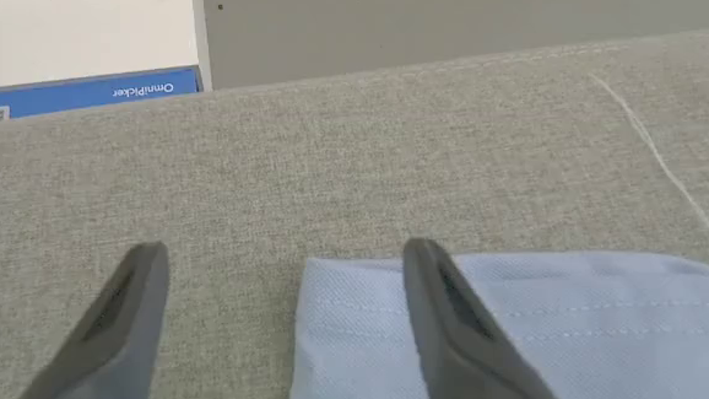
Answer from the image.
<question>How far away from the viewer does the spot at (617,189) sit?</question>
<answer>It's about 0.198 m away.</answer>
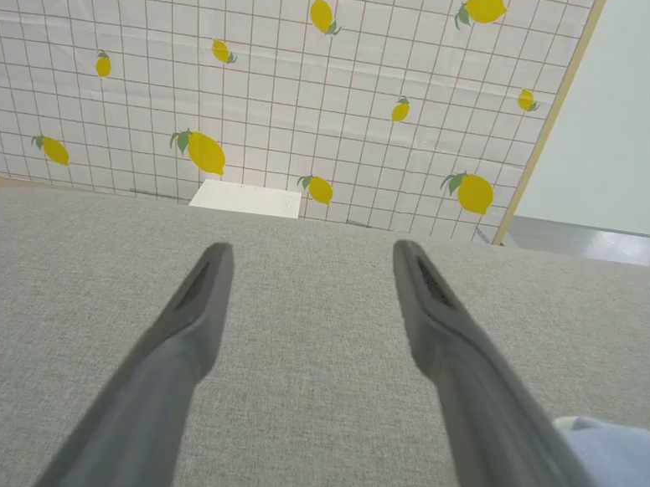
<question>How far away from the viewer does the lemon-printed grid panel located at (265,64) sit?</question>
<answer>It's about 0.770 m away.</answer>
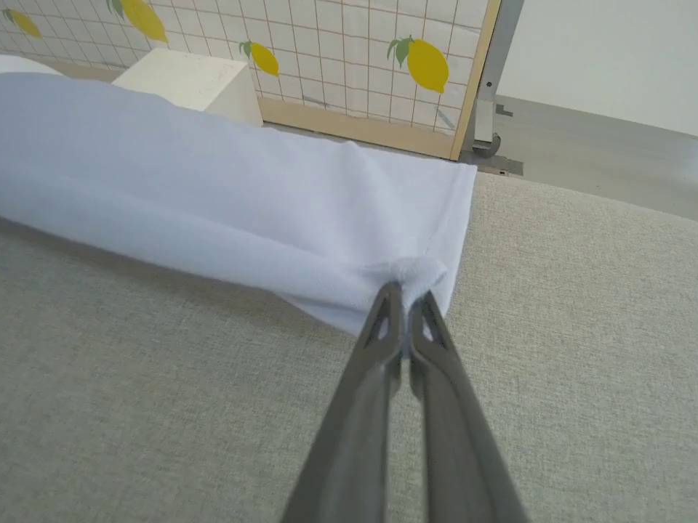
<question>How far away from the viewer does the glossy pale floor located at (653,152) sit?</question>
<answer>It's about 0.831 m away.</answer>
